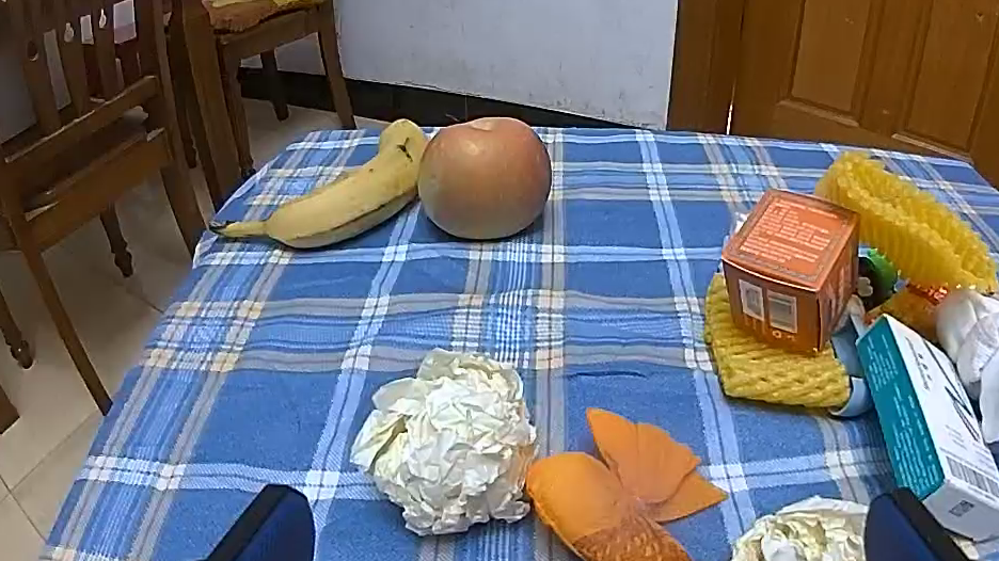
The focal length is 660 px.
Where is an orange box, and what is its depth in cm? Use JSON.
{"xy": [789, 263], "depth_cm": 24.8}
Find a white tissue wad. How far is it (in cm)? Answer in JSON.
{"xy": [444, 442], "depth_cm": 18.7}
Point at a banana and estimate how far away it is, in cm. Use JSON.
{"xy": [374, 191], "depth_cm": 34.5}
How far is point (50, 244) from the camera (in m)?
0.724
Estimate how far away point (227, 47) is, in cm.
130.6
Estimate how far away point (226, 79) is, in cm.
136.3
